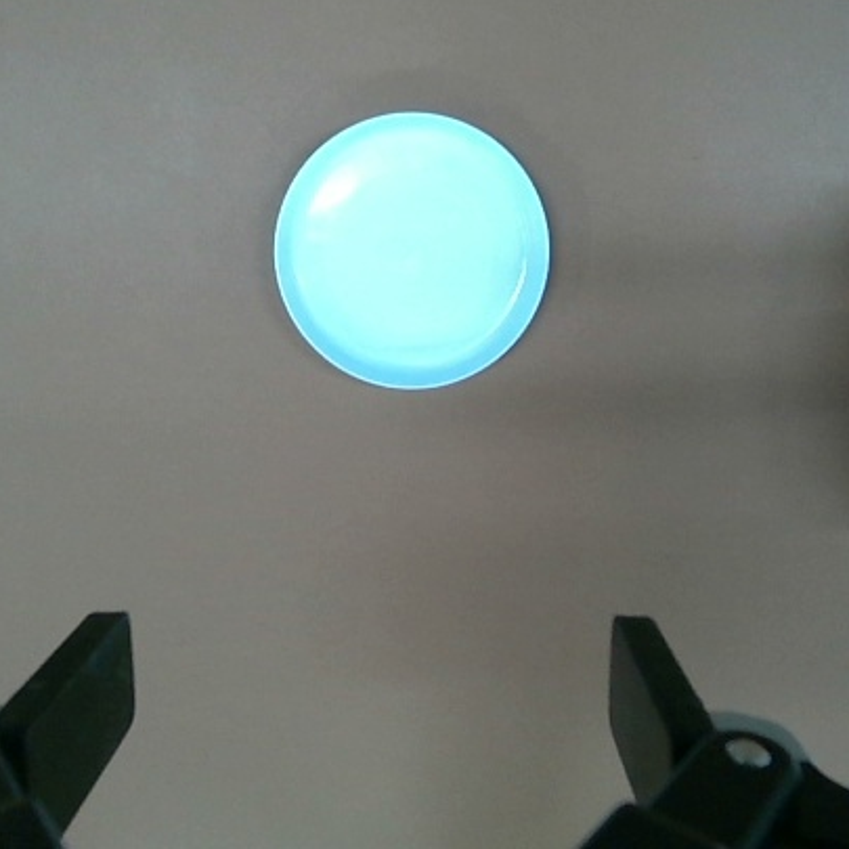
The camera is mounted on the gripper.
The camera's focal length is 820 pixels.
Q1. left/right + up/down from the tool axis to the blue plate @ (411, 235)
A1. 3 millimetres to the right and 109 millimetres up

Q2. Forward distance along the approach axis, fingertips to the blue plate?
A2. around 406 millimetres

